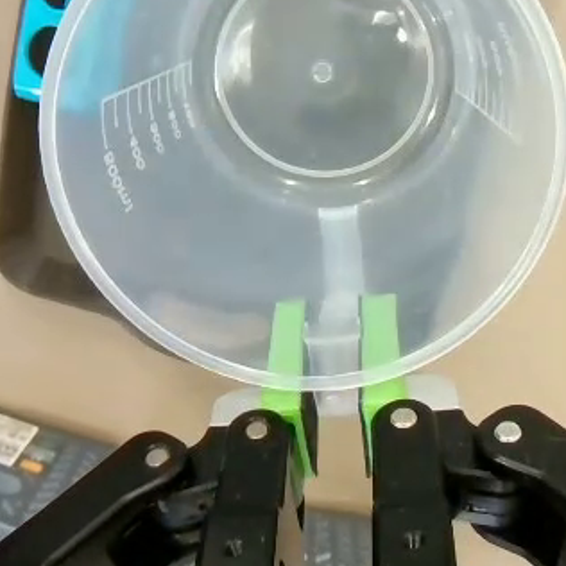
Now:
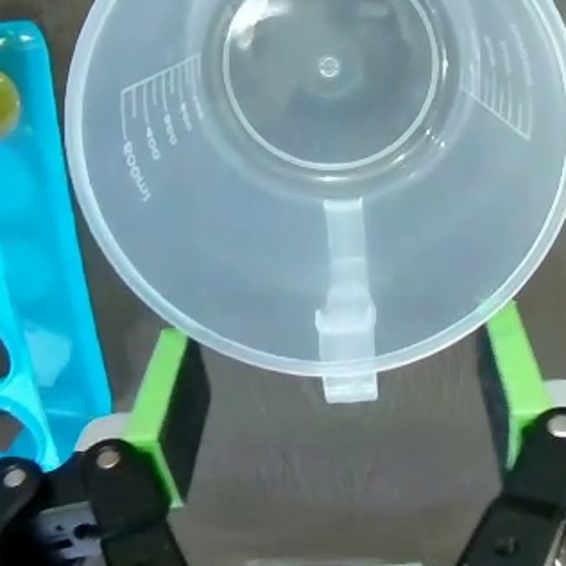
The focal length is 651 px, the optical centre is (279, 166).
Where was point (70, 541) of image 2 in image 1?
on the gripper
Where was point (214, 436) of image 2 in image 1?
hidden
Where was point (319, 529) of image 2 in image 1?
hidden
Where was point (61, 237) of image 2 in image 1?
out of view
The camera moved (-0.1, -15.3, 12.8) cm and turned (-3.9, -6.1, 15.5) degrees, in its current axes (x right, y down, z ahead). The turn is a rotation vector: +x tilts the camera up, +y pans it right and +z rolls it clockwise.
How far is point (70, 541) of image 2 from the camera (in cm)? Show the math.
Same point in image 1: it moves with the camera, so can't triangulate
Depth by eye ≈ 8.8 cm
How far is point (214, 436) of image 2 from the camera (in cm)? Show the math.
Same point in image 1: hidden, so can't triangulate
Depth by eye ≈ 27.5 cm
